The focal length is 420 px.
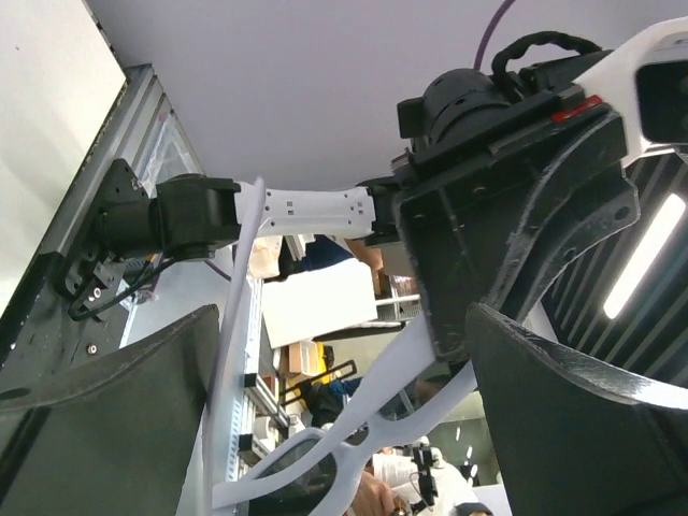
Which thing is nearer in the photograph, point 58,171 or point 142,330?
point 58,171

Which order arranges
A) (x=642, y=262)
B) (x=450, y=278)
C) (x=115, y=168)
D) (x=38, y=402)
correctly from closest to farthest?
(x=38, y=402)
(x=450, y=278)
(x=115, y=168)
(x=642, y=262)

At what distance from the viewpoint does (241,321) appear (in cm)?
87.9

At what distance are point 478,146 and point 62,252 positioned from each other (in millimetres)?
390

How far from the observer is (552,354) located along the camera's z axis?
9.5 cm

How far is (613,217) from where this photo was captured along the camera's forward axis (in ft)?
0.635

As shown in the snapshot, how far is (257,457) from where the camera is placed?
0.789 m

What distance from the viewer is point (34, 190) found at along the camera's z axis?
0.378 meters

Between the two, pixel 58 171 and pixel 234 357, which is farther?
pixel 234 357

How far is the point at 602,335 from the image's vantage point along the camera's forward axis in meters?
3.682

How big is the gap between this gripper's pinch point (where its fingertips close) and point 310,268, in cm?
169.3

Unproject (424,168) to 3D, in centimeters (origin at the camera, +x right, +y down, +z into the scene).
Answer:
(3.6, -4.4, 19.7)

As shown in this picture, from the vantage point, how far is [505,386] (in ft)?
0.367

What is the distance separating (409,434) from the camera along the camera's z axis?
0.525 ft

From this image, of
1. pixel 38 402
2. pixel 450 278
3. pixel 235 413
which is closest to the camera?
pixel 38 402

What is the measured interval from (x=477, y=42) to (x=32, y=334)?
27.12 inches

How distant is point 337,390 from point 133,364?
294.3 cm

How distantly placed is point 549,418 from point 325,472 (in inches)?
4.23

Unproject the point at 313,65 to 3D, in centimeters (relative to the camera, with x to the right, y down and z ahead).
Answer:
(-5.4, -30.9, 65.8)

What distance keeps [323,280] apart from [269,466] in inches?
155.57

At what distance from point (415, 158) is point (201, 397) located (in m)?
0.140

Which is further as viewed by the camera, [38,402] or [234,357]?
[234,357]

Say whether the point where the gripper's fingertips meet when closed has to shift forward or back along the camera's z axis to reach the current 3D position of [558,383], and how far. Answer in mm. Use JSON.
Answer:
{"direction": "back", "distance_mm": 65}

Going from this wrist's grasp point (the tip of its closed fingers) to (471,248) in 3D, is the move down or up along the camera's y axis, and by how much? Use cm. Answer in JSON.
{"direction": "up", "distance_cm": 2.3}

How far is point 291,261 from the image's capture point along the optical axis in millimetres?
1745

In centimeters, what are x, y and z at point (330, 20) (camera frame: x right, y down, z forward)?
(-2.5, -35.1, 60.9)

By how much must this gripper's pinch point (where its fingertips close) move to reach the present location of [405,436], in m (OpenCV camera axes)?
(0.024, 0.050, 0.011)
